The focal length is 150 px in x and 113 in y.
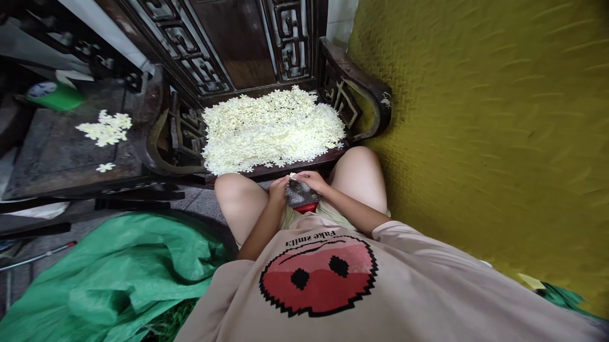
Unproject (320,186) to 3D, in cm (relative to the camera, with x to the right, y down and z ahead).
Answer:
(5.5, 5.6, 41.4)

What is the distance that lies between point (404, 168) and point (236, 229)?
1.611 ft

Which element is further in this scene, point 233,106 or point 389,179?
point 233,106

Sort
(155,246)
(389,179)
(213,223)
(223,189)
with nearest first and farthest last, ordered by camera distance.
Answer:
(223,189)
(389,179)
(155,246)
(213,223)

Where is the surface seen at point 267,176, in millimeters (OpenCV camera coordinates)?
(-200, 43, 930)

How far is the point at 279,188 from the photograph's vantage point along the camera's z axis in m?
0.43

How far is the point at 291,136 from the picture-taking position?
532 mm

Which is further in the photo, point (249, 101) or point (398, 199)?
point (249, 101)

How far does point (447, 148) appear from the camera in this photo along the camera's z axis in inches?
10.45

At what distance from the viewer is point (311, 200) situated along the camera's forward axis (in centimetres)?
84.3

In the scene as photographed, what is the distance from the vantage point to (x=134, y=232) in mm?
549

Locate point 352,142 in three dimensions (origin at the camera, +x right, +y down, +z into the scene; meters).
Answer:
(0.205, -0.151, 0.584)

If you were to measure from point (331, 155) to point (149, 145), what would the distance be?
53.2cm

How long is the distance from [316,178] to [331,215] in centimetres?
14.4

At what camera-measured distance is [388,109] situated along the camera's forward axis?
359 mm

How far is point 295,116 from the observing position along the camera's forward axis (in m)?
0.63

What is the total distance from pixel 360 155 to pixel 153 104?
24.55 inches

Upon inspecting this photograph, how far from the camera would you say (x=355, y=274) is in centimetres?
18.9

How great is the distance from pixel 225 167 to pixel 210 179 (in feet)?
0.30

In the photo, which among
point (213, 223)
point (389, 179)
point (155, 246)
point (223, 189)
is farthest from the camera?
point (213, 223)

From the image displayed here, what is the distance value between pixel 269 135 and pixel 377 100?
0.33 meters

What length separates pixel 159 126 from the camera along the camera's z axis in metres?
0.39

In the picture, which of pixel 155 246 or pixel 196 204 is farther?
pixel 196 204
